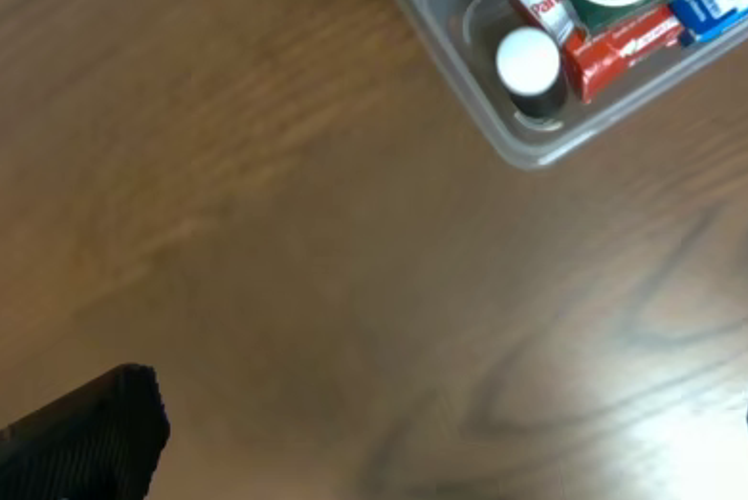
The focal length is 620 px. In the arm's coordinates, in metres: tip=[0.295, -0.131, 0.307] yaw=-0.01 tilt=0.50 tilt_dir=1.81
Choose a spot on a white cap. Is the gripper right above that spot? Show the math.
White cap: at (527, 54)
Where the gripper would land: (505, 240)
Gap right in the picture ≈ 0.014 m
Gap up in the picture ≈ 0.096 m
Picture right, in the arm's axes = (cos(yaw), sin(yaw)) = (cos(-0.01), sin(-0.01)) = (1.000, -0.010)
Picture up, in the arm's axes = (-sin(yaw), cos(yaw)) = (0.010, 1.000)
Move = gap right * picture right + gap up * picture up = 0.014 * (1.000, -0.010) + 0.096 * (0.010, 1.000) = (0.015, 0.096) m
Target = tip + move = (0.295, -0.131) + (0.015, 0.096) = (0.310, -0.035) m
Distance to move = sqrt(0.015^2 + 0.096^2) = 0.097 m
Lined up (within 0.02 m)? 0.097 >= 0.02, so no
